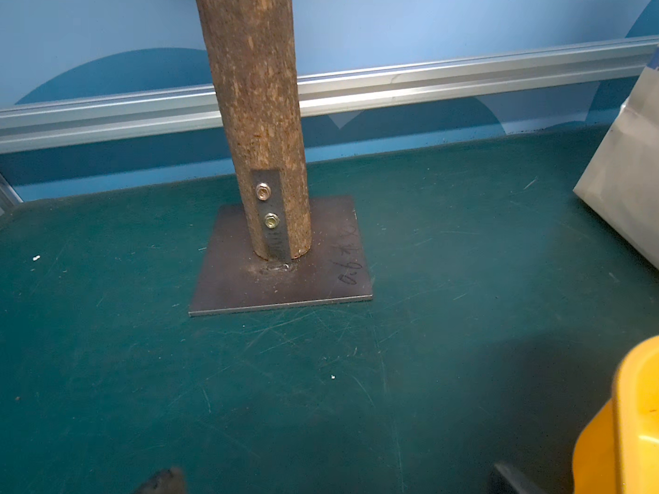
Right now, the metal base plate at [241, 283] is 17.6 centimeters from the gripper tips.
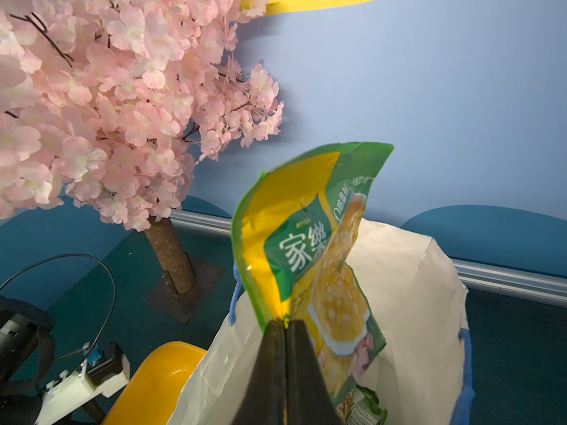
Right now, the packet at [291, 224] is 4.4 centimeters from the gripper tips.
